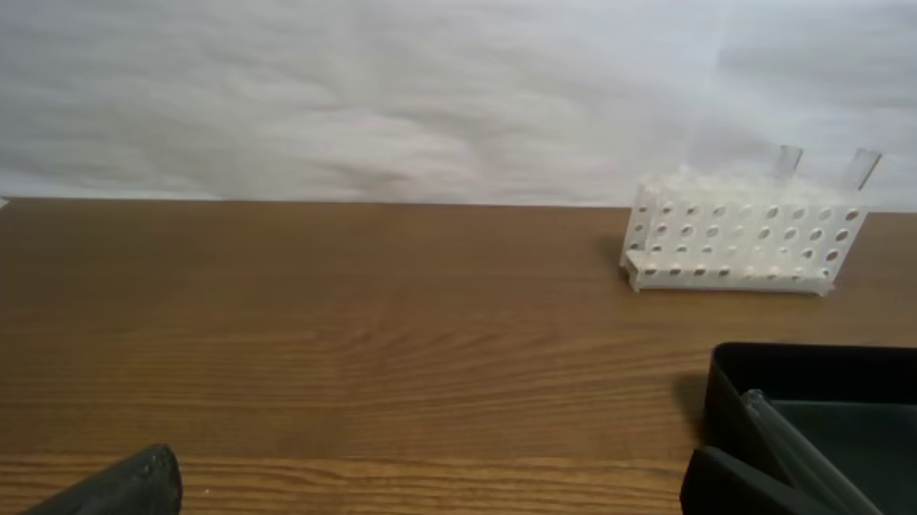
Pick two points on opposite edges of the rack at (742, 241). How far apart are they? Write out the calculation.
Physical span ≈ 18.9 cm
Opposite edges: (630, 217), (863, 223)
Span in the image = √((863 - 630)² + (223 - 217)²) = 233 px
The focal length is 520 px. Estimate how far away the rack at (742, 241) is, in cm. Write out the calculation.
Depth = focal length × physical span / span in the image = 520 × 18.9 / 233 = 42.2 cm
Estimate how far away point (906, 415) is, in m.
0.33
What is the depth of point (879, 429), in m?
0.32
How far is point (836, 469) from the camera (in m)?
0.29
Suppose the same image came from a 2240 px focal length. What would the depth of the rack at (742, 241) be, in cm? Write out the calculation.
Depth = focal length × physical span / span in the image = 2240 × 18.9 / 233 = 181.7 cm
